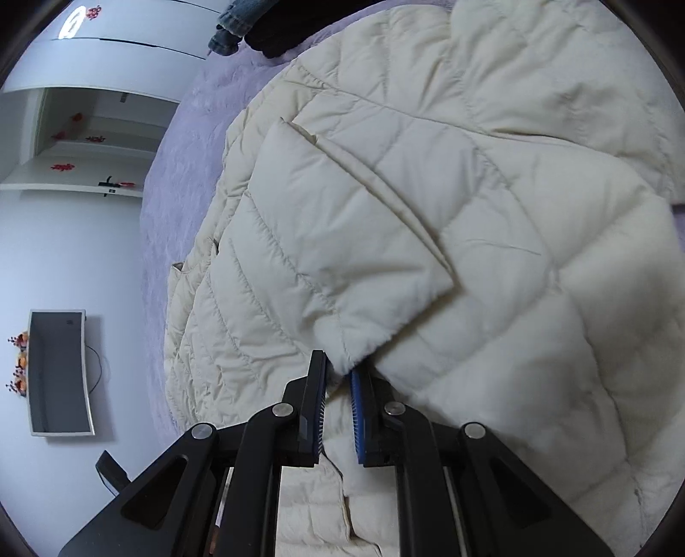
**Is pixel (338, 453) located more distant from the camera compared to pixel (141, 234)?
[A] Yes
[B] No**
B

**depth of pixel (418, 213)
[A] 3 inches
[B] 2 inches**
A

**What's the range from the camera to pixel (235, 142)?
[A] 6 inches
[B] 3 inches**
A

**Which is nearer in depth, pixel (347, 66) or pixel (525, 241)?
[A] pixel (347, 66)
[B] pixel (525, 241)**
B

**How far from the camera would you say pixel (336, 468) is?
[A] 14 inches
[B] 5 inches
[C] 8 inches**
B

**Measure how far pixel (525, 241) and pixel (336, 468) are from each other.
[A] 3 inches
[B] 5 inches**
B

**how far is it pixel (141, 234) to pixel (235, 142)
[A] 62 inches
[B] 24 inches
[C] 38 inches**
C

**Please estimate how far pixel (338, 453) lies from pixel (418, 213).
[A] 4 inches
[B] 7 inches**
A

